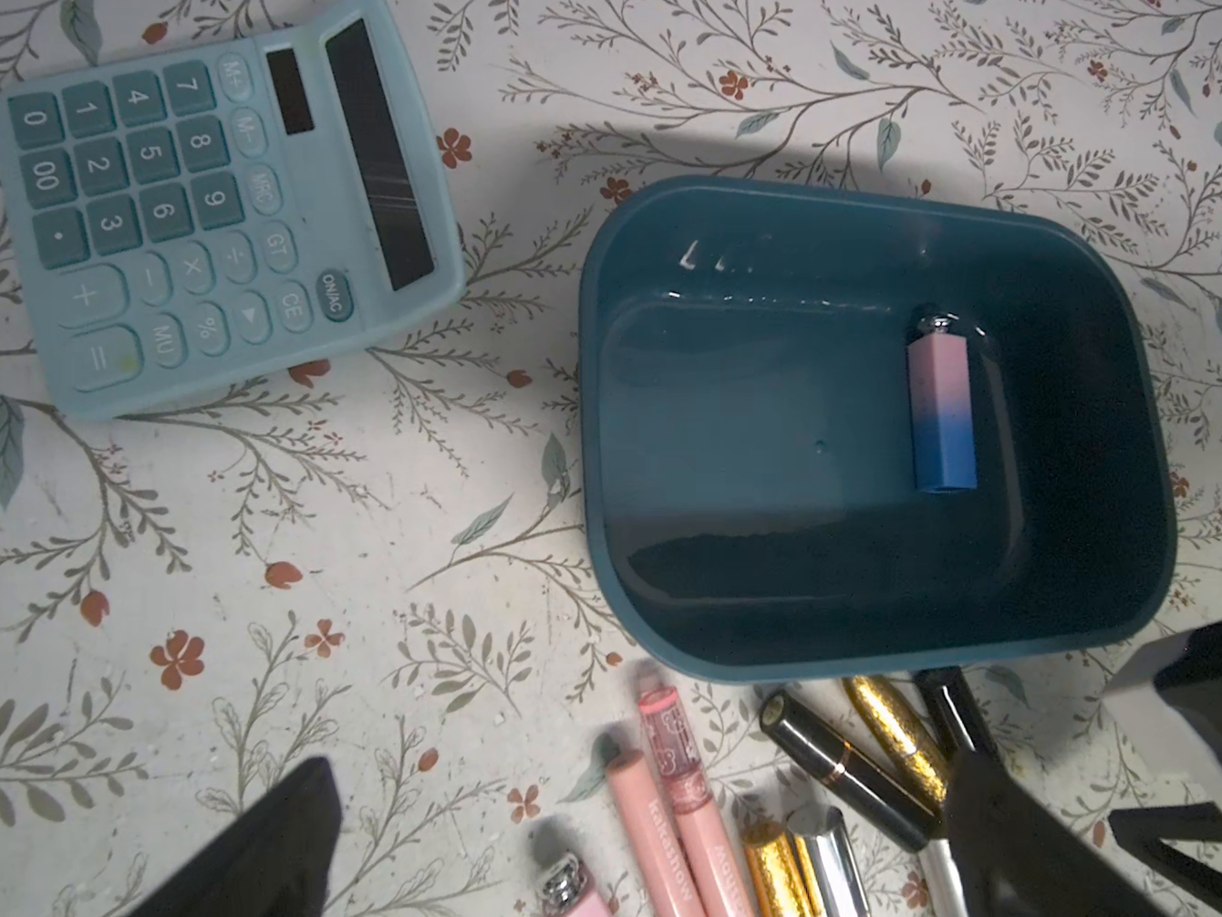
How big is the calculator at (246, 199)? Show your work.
True span ≈ 14.5 cm
Edge pixels: (18, 265), (432, 147)
Span in the image = sqrt((432 - 18)^2 + (265 - 147)^2) = 430 px
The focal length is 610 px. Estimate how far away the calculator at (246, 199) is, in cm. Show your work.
Distance = focal length * true span / span in the image = 610 * 14.5 / 430 = 20.6 cm
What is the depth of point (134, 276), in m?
0.211
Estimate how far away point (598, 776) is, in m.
0.238
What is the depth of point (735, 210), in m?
0.233
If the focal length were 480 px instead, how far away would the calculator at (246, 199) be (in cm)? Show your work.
Distance = focal length * true span / span in the image = 480 * 14.5 / 430 = 16.2 cm
